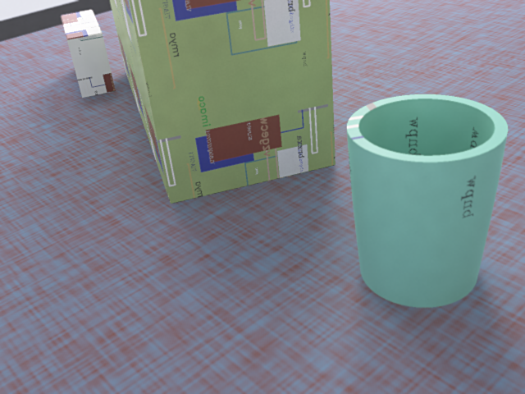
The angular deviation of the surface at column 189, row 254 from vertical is 90 deg.
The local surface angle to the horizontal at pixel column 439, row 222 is 86 deg.
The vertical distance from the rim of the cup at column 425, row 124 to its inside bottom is 6.1 cm.
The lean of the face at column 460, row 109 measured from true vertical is 2 deg.
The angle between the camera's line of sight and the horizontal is 31 deg.
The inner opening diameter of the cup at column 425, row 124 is 5.0 cm.
